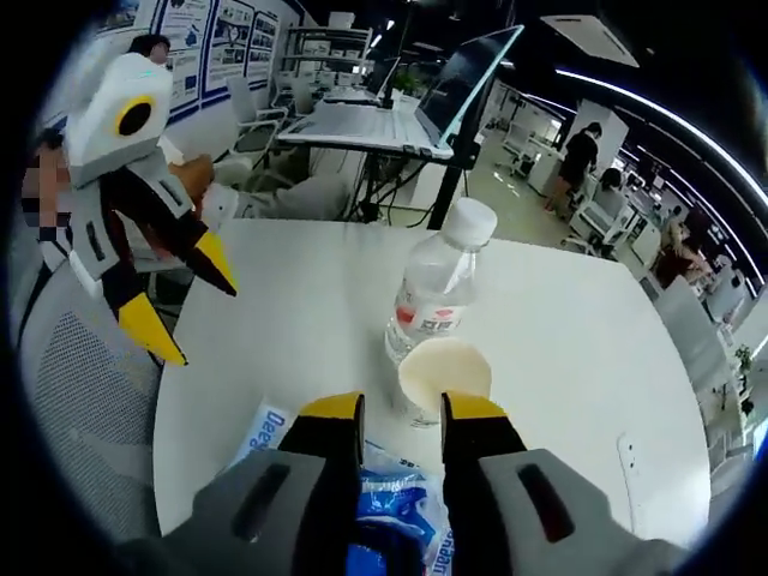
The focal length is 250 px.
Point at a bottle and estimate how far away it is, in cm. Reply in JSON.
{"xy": [436, 294], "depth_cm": 17.3}
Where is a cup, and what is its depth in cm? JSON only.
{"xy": [441, 365], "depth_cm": 19.4}
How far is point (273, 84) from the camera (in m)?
2.77
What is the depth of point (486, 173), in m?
3.33
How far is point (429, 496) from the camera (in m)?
0.14
